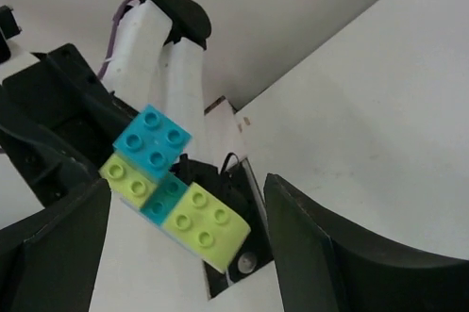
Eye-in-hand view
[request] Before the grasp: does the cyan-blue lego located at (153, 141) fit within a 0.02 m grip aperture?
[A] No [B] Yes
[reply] A
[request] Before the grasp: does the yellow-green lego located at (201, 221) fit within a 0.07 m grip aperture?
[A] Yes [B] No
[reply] A
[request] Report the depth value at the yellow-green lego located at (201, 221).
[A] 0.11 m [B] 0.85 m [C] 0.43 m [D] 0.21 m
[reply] D
